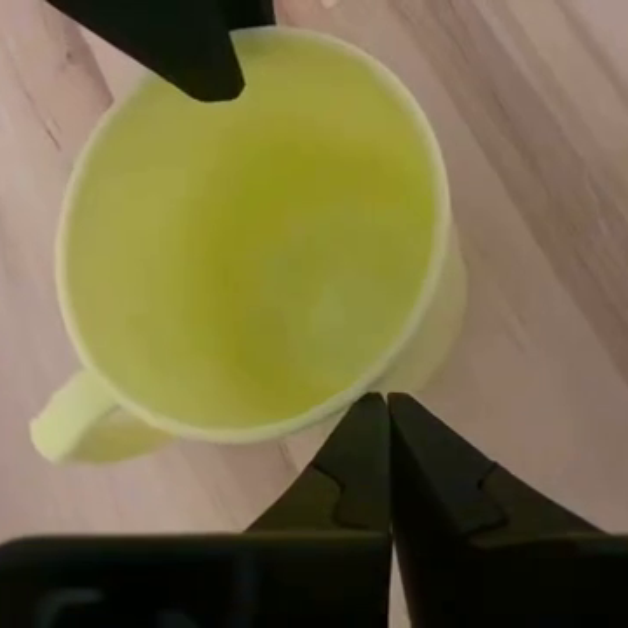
Q: In the gripper's own coordinates, how far up or down is the yellow mug from its approach axis? No need to be exact. Tell me briefly.
A: Approximately 1 centimetre up.
Q: The yellow mug, relative to the gripper: left side or right side? Tell me briefly.
A: The yellow mug? left.
Q: Project the fingertip-to-yellow mug vector onto the approach axis: how long is it? No need to be exact. Tell me briefly.
A: 8 centimetres forward.
